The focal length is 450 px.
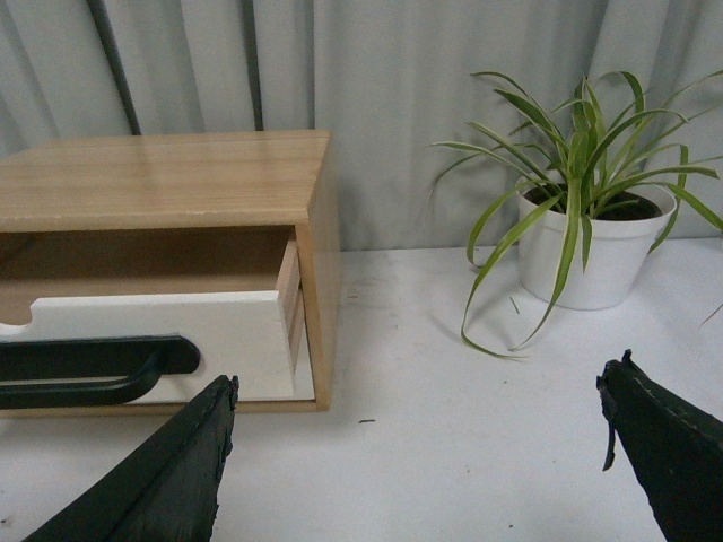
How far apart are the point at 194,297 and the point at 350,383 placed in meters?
0.256

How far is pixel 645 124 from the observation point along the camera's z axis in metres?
0.552

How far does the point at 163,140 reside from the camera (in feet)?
1.786

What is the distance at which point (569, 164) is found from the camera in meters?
0.516

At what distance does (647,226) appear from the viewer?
19.47 inches

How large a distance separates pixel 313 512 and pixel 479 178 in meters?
0.498

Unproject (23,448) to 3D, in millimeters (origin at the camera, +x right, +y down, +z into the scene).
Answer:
(-317, 161, 416)

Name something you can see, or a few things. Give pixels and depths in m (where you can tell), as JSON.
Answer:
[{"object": "handle", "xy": [92, 370], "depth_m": 0.274}, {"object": "cabinet", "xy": [171, 182]}]

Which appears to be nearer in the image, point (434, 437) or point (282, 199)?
point (282, 199)

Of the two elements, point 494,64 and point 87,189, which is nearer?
point 87,189

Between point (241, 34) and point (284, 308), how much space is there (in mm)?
416

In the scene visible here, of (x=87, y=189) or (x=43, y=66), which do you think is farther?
(x=43, y=66)

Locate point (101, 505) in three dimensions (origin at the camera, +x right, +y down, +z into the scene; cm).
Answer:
(-3.8, 3.3, 6.4)

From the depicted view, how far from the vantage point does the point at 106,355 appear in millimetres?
267

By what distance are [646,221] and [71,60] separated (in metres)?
0.693

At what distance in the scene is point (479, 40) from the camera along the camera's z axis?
0.553 meters

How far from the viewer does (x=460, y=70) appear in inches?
22.61

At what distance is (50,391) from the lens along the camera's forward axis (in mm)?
242
